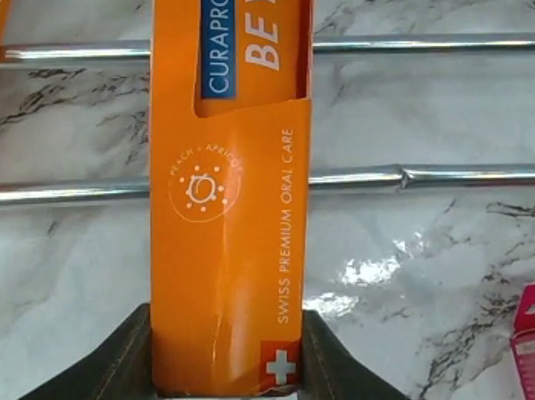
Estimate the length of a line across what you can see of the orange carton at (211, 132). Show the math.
Physical size: about 3.4 cm
Edges: (150, 130), (308, 136)
Apparent size = sqrt((308 - 150)^2 + (136 - 130)^2) = 158 px
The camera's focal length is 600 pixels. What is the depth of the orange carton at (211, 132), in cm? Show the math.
Distance = focal length * physical size / apparent size = 600 * 3.4 / 158 = 12.9 cm
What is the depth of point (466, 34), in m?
0.245
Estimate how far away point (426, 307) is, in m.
0.236
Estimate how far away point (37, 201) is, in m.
0.222
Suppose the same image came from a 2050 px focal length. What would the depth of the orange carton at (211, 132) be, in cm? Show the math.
Distance = focal length * physical size / apparent size = 2050 * 3.4 / 158 = 44.1 cm
